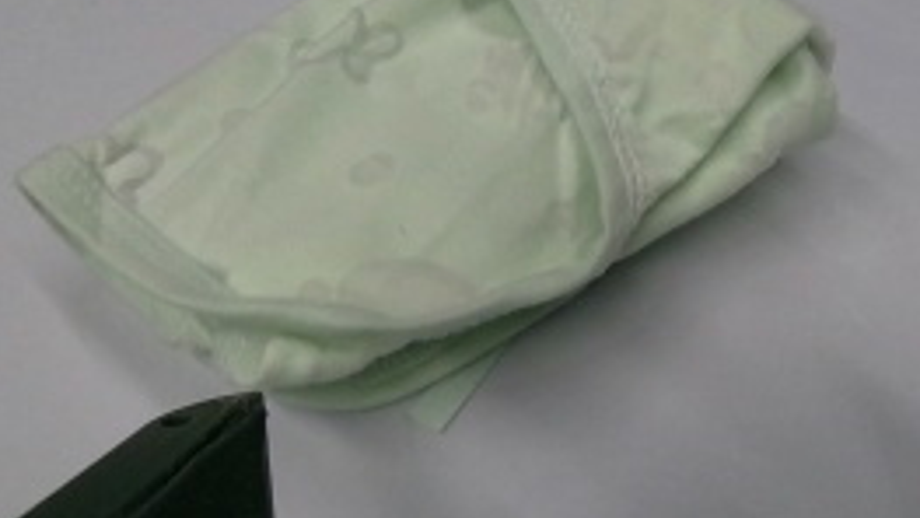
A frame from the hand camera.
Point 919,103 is 0.0 inches above the work surface.
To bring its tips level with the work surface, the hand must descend 1.0 inches.
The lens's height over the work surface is 5.0 inches.
